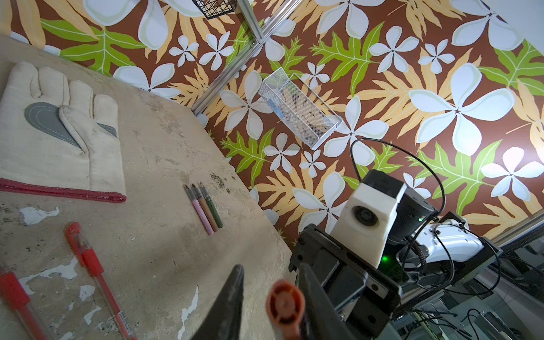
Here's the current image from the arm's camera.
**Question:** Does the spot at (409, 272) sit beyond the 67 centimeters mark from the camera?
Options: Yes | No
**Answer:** No

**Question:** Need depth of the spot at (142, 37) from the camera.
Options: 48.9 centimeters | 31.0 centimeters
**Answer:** 48.9 centimeters

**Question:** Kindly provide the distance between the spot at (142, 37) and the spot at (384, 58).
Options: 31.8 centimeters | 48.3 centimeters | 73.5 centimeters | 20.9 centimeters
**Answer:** 73.5 centimeters

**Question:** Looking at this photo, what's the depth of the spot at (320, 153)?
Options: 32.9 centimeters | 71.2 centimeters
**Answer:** 71.2 centimeters

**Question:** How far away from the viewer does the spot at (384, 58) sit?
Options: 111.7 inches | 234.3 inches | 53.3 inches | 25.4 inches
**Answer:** 25.4 inches

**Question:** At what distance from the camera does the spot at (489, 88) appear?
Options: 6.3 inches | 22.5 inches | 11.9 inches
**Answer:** 22.5 inches

